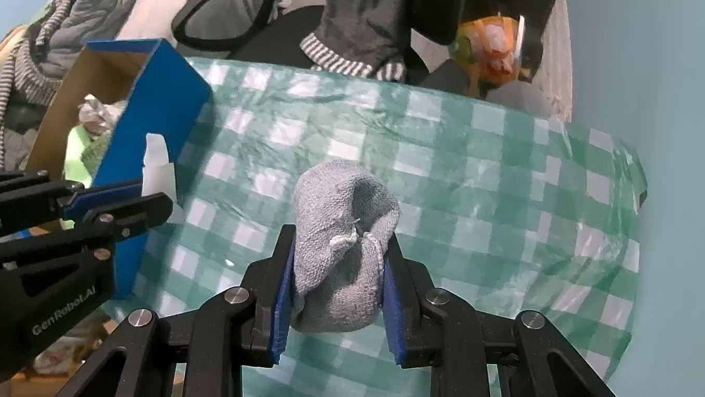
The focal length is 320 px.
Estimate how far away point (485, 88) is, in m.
0.762
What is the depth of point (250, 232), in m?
0.318
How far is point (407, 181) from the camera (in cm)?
30.3
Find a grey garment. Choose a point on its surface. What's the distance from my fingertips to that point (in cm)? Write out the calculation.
Where the fingertips would meet: pixel (338, 243), depth: about 12.9 cm
Grey garment: pixel (345, 209), depth: about 10.2 cm
Ahead = object depth - fingertip depth = 10.2 - 12.9 = -2.7 cm
Right of the fingertips: about 0.2 cm
Down from the fingertips: about -1.9 cm
Distance = sqrt(ahead^2 + right^2 + down^2) = sqrt((-2.7)^2 + 0.2^2 + (-1.9)^2) = 3.3 cm
